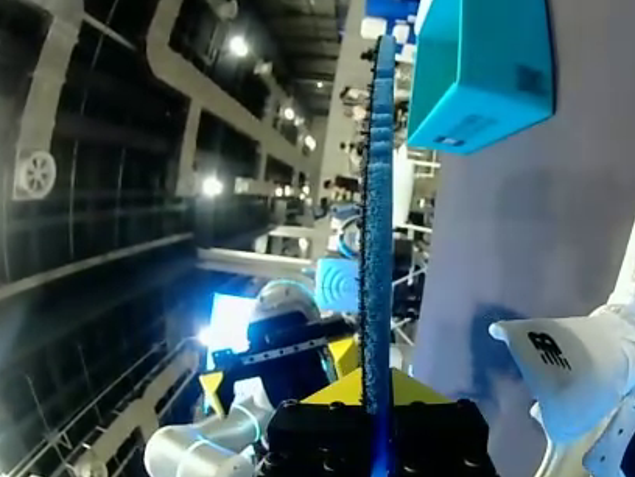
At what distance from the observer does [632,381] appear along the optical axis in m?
0.092

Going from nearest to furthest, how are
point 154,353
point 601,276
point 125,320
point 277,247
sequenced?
point 601,276 → point 125,320 → point 154,353 → point 277,247

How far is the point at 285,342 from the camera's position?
0.984ft

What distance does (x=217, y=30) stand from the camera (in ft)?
19.304

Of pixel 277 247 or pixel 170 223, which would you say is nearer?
pixel 170 223

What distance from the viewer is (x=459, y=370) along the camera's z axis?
1.866 feet

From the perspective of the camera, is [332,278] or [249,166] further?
[249,166]

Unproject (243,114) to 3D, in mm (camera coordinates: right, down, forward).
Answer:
(-1834, -2894, 7266)

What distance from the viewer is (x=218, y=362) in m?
0.283

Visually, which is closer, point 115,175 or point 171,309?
point 115,175

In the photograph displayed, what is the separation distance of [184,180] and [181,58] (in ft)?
7.974

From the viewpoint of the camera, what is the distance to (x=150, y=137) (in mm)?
5217

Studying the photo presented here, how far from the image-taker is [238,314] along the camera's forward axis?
78.68 inches

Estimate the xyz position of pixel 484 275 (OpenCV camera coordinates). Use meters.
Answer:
(0.290, 0.064, 0.516)

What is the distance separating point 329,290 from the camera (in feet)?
10.921

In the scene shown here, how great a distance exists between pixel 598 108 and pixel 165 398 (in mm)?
7793

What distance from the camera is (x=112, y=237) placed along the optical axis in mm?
4841

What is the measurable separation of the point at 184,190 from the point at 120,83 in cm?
262.4

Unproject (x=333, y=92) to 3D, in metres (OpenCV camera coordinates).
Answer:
(0.266, -3.288, 6.914)

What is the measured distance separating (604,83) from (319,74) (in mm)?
8017

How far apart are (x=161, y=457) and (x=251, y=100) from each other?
8.156m

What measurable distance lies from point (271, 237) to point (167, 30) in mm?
4954

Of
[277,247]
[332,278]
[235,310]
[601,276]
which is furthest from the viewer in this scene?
[277,247]
